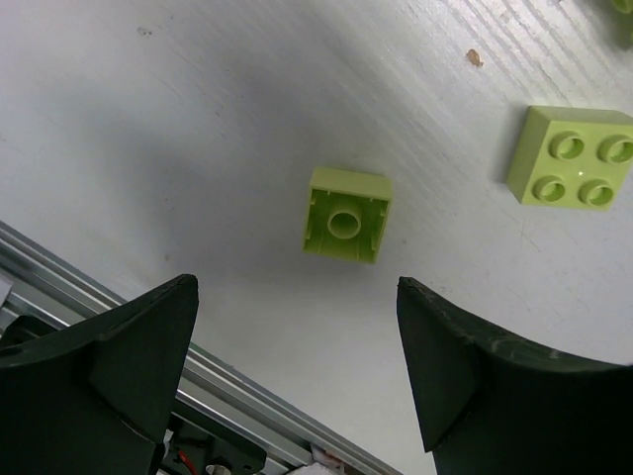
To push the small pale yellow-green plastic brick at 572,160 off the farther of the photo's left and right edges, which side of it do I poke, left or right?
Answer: right
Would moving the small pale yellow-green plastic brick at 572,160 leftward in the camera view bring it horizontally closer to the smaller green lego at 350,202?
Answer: yes
